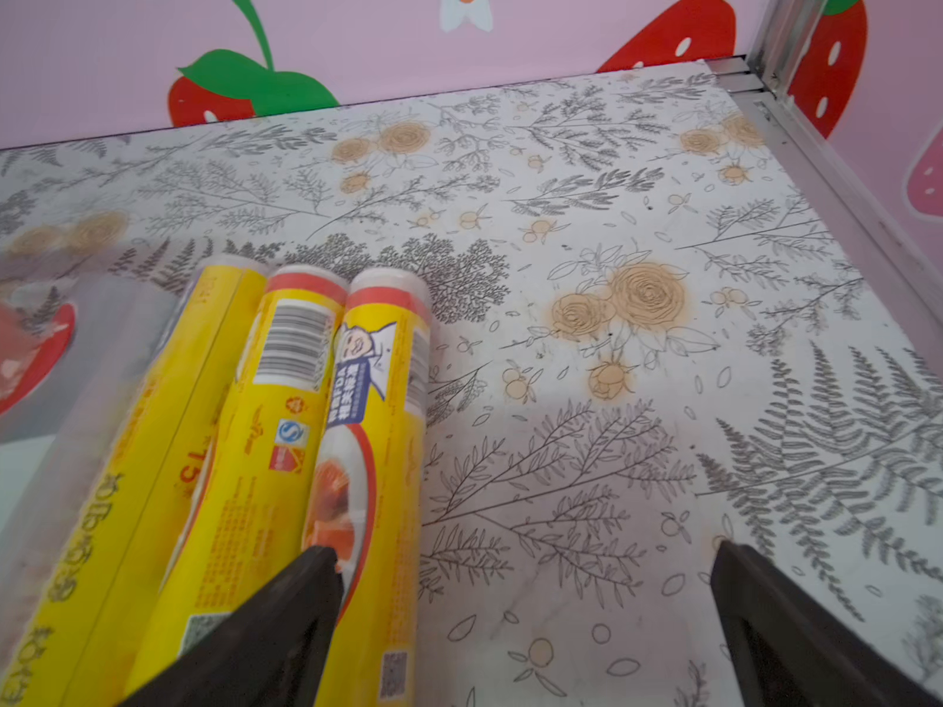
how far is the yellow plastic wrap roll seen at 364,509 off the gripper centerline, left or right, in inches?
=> 2 inches left
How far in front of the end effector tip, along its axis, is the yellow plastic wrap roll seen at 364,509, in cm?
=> About 3 centimetres
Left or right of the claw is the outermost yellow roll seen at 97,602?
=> Left
